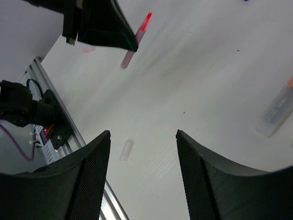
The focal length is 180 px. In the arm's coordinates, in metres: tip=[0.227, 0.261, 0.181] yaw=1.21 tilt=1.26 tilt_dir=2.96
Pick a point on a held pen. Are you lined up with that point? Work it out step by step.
Held pen: at (127, 58)
Going straight down, the gripper lands at: (196, 154)
Offset right in the image ≈ -0.074 m
Offset up in the image ≈ 0.155 m
Image right, in the arm's axes = (cos(yaw), sin(yaw)) = (cos(1.21), sin(1.21)) = (0.353, 0.936)
Image up, in the arm's axes = (-sin(yaw), cos(yaw)) = (-0.936, 0.353)
Move = offset right * image right + offset up * image up = -0.074 * (0.353, 0.936) + 0.155 * (-0.936, 0.353) = (-0.171, -0.015) m
Target = tip + move = (0.227, 0.261) + (-0.171, -0.015) = (0.056, 0.246) m
Distance to move = sqrt((-0.171)^2 + (-0.015)^2) = 0.172 m
Lined up (within 0.02 m)? 0.172 >= 0.02, so no
